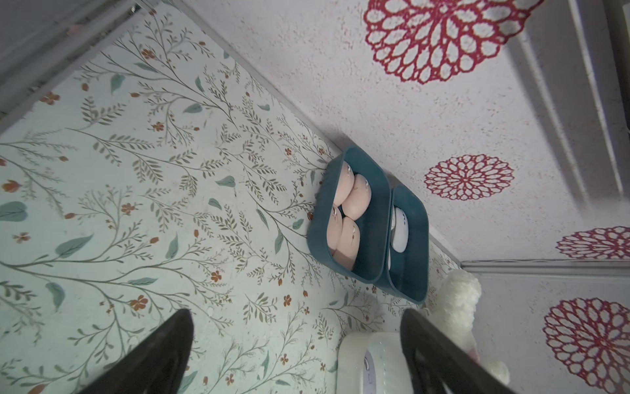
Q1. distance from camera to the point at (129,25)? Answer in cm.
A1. 32.2 centimeters

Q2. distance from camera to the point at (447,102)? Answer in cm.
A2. 40.3 centimeters

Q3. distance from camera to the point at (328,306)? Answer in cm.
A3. 41.0 centimeters

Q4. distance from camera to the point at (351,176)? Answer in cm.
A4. 48.4 centimeters

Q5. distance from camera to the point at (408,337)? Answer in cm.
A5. 9.0 centimeters

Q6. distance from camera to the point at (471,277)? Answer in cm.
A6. 52.6 centimeters

